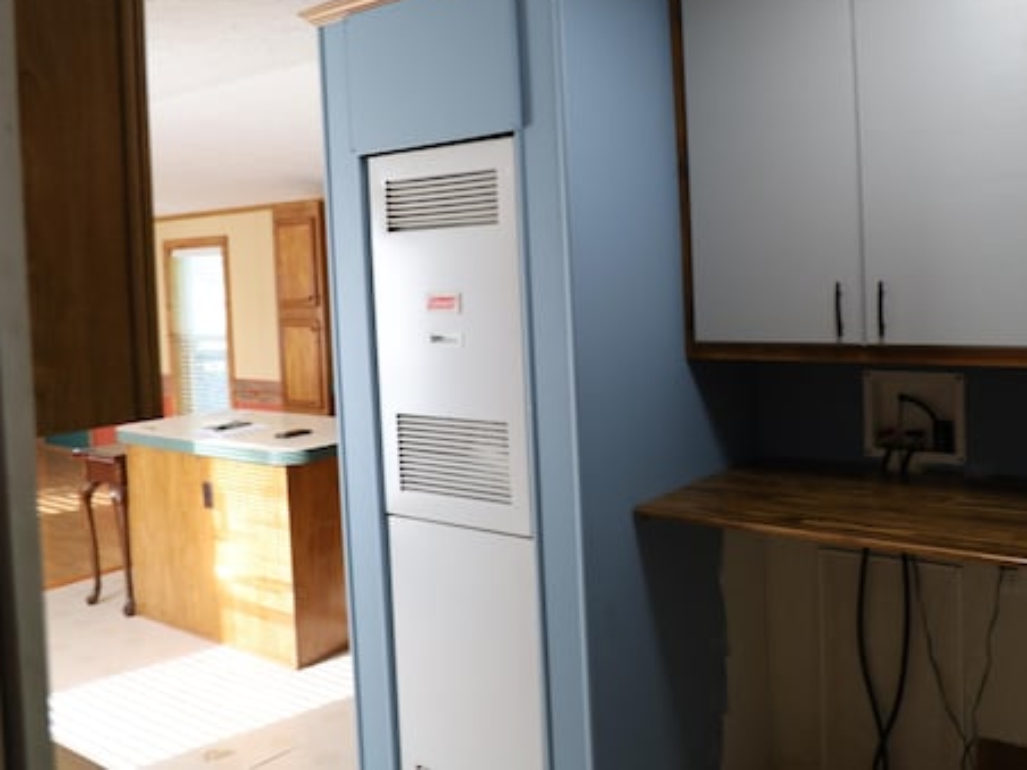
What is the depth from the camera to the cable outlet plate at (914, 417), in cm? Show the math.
Edges: (863, 417), (964, 417)
Actual size across the view ≈ 24.5 cm
Apparent size = 964 - 863 = 101 px
Focal length ≈ 1090 px
Depth = focal length · actual size / apparent size = 1090 · 24.5 / 101 = 264.4 cm
